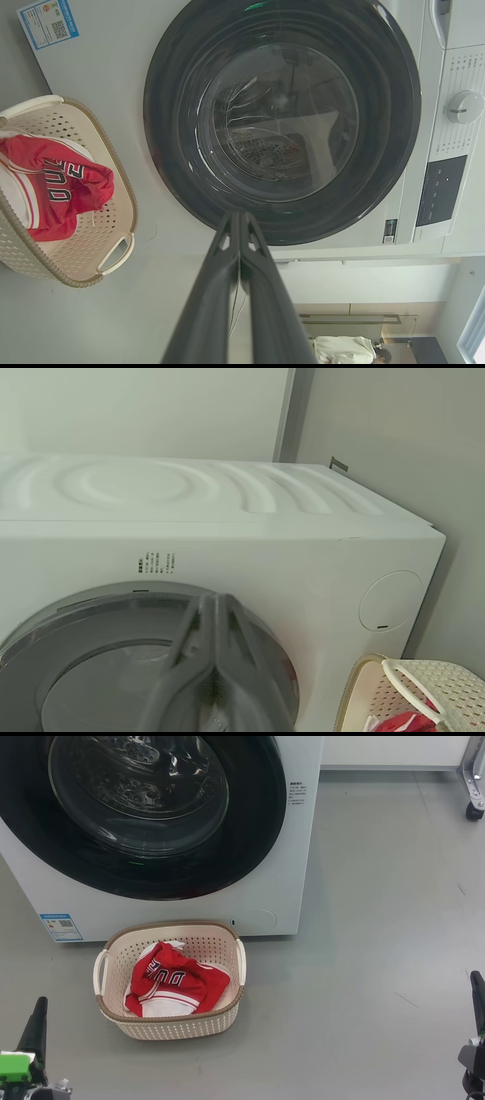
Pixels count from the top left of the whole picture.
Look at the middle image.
the surface at (53, 442) vs the surface at (350, 652) farther: the surface at (53, 442)
Euclidean distance the surface at (53, 442) to the surface at (172, 375): 287mm
camera range to the surface at (161, 375): 833mm
distance from the surface at (350, 652) to the surface at (5, 393): 783mm
range the surface at (161, 375) to the surface at (198, 410): 104mm
the surface at (5, 393) z distance from camera: 750mm
the surface at (198, 410) distance to camera: 881mm
camera range to the surface at (172, 375): 839mm
